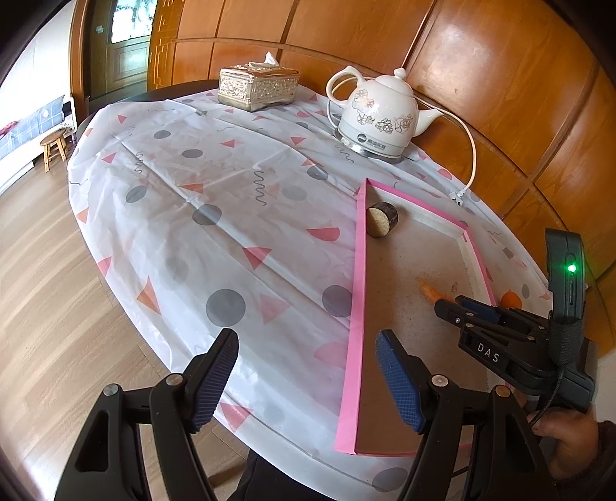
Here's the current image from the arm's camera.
Question: What is the depth value of pixel [121, 165]? Reply in plain English.
Answer: Estimated at 9.1 inches.

Question: Say the depth of pixel [340, 325]. Reply in plain English.
Answer: I'd say 7.4 inches.

Question: Need depth of pixel [136, 278] from the camera. Reply in plain English.
Answer: 7.0 inches from the camera.

Question: From where this photo was taken, how far away is pixel [458, 171]? Reply in plain English.
Answer: Roughly 17.4 inches from the viewpoint.

Question: camera to pixel [316, 452] distance pls
Reply in plain English.
Answer: Its depth is about 5.4 inches.

Question: I need to know which of pixel [283, 380] and pixel [333, 143] is farther from the camera. Reply in plain English.
Answer: Pixel [333, 143] is farther.

Question: For the log: distance between pixel [136, 278] and pixel [333, 143]? Reply in plain English.
Answer: Estimated: 14.8 inches.

